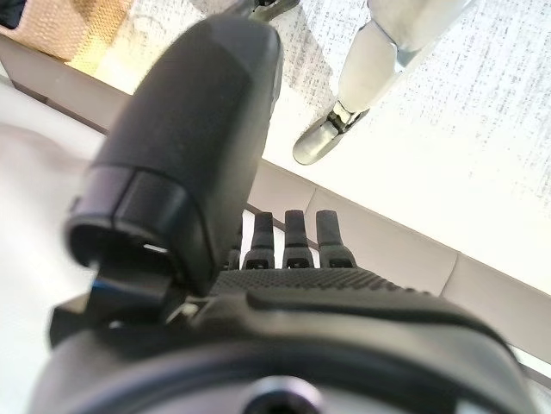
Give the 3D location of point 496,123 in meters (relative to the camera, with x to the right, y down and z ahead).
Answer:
(0.503, -0.170, 0.538)

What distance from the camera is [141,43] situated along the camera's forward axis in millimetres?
759

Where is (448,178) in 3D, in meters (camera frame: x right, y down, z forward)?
(0.422, -0.057, 0.566)

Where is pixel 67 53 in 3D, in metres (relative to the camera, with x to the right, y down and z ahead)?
(-0.391, -0.316, 0.542)

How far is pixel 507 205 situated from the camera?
55.6cm

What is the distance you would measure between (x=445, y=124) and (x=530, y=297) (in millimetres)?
357

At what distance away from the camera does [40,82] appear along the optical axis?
19.38 inches

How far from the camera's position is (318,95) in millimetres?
584

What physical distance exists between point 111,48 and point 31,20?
0.236 meters

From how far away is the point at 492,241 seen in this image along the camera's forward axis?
1.874ft

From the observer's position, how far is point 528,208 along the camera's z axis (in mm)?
551

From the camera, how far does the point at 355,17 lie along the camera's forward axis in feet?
1.802

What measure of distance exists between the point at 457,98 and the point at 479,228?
283 mm

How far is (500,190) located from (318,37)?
0.509 meters

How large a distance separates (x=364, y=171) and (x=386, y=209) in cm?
10.0

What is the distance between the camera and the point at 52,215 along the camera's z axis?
28.7 centimetres

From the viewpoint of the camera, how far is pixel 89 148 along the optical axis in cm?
41.2

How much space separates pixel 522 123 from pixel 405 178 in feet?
0.824
